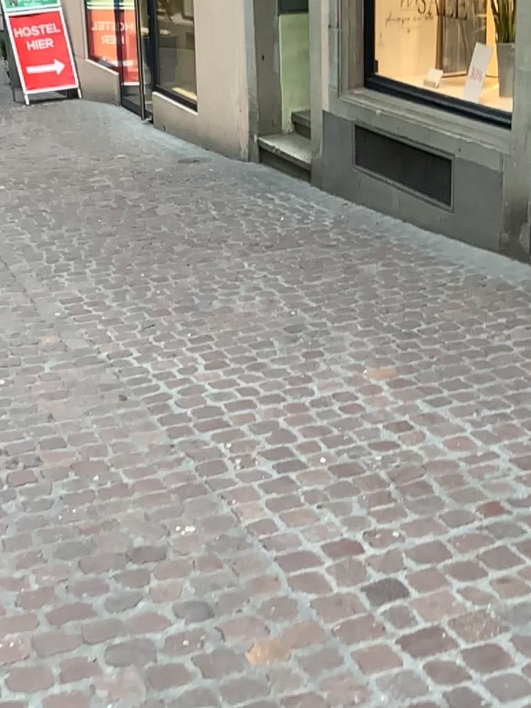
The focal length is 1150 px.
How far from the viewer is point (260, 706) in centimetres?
236

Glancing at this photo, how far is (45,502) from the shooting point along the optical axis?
326 centimetres

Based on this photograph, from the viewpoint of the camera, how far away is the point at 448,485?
127 inches

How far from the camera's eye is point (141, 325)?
15.4 ft

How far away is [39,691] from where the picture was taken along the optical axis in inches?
95.5

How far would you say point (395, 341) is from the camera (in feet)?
14.4

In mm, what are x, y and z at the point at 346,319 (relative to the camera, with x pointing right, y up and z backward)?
(329, 140, -4642)

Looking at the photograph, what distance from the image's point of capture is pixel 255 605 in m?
2.71

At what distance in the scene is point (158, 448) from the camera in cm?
360

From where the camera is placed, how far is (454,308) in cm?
467

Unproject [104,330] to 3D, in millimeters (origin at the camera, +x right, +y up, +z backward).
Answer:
(-653, 97, -4661)

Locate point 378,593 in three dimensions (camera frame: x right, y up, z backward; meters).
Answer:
(0.27, -0.56, -2.73)
